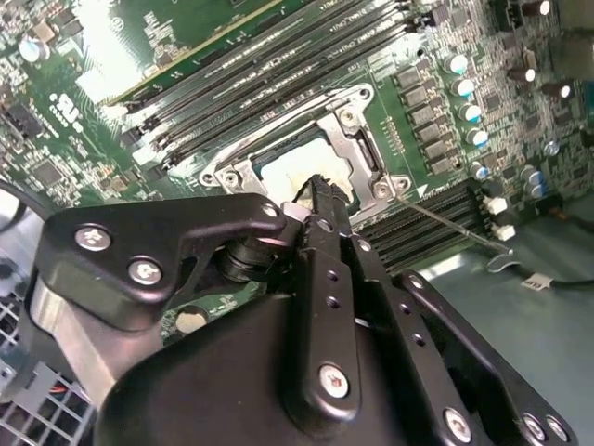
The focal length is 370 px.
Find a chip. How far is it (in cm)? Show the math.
Location: (46, 174)
Edges: (39, 165), (54, 183)
Size in the image = √((54 − 39)² + (183 − 165)²) = 23 px
Real size ≈ 1.2 cm
Depth = focal length × real size ÷ size in the image = 370 × 1.2 ÷ 23 = 19.3 cm
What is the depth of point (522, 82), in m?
0.186
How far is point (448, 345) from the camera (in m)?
0.101
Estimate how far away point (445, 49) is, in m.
0.177
